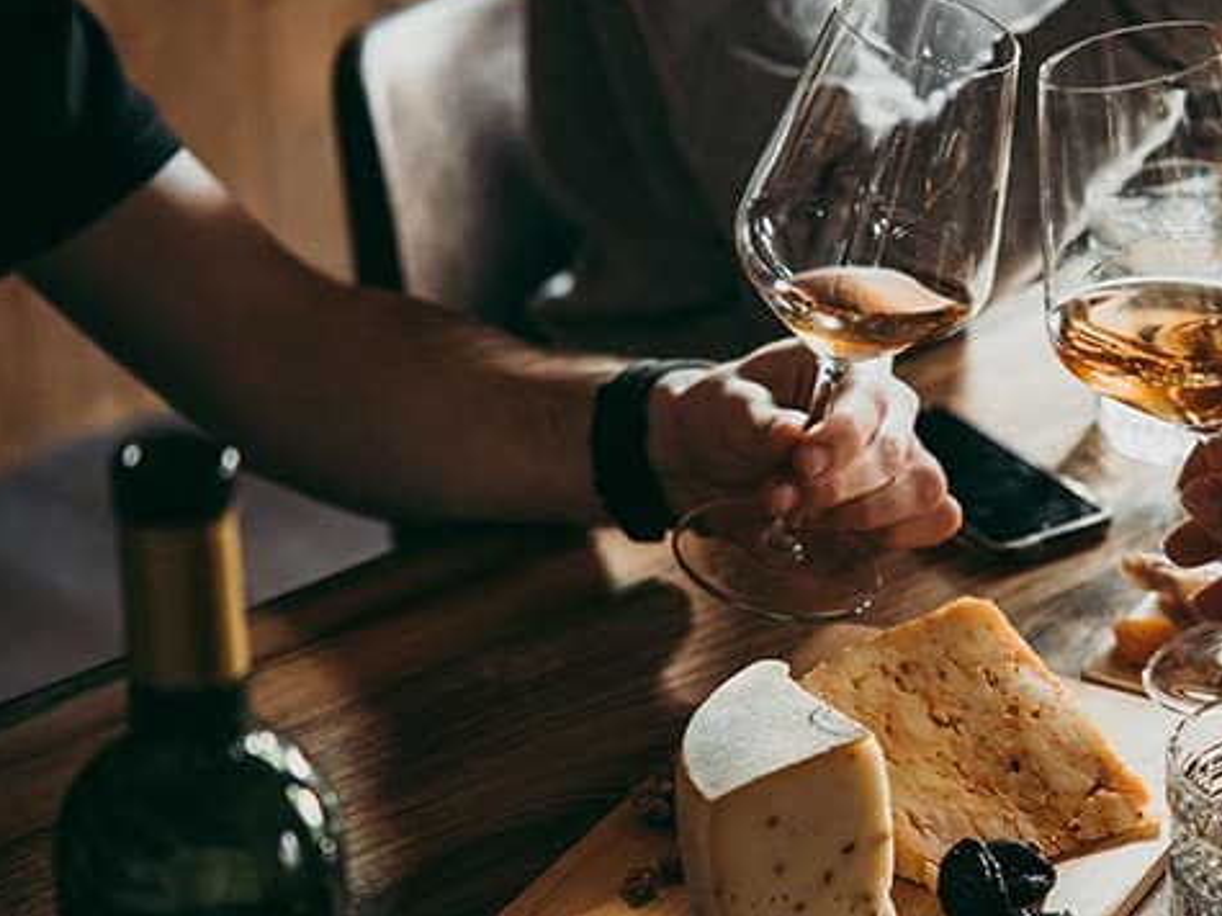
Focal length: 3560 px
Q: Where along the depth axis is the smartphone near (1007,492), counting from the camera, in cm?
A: 130.6 cm
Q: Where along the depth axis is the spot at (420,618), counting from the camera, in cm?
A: 123.6 cm
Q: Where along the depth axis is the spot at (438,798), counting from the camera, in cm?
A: 113.8 cm
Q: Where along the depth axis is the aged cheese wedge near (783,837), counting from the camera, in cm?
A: 103.6 cm
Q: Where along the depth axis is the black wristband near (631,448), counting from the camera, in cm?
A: 129.2 cm
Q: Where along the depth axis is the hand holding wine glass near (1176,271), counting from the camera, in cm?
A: 111.9 cm
